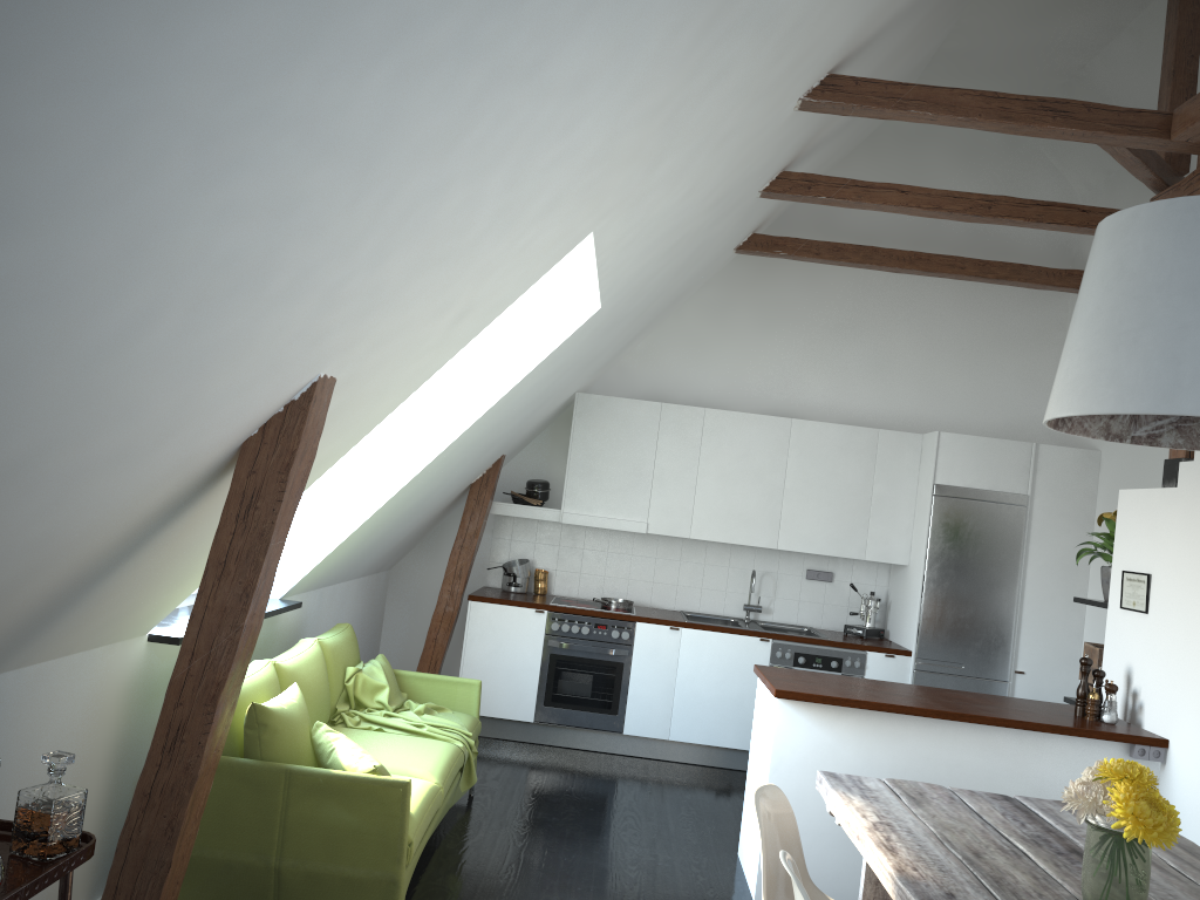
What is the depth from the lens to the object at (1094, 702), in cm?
471.7
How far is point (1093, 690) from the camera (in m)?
4.772
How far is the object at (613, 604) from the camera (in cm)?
721.2
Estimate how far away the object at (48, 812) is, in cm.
226.9
